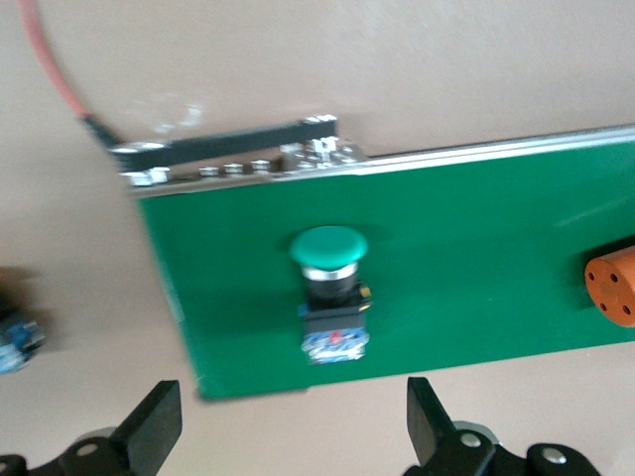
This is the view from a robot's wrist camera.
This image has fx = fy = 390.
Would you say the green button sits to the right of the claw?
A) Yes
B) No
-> A
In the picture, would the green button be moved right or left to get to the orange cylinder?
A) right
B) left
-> A
